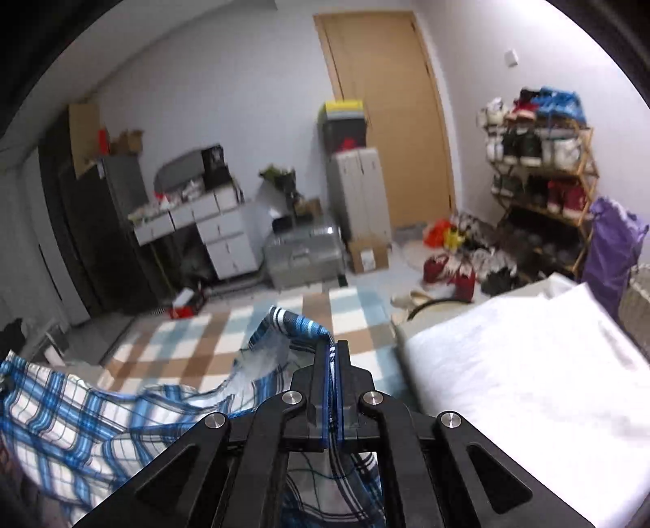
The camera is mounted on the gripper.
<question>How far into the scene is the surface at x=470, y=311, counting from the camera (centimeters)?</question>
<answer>22.4 cm</answer>
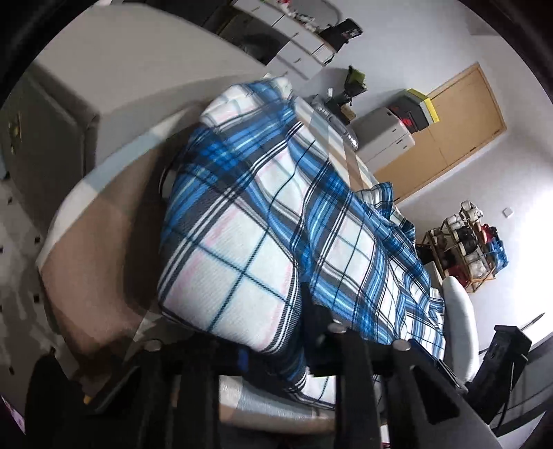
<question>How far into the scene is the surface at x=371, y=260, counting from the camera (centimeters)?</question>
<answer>20.9 cm</answer>
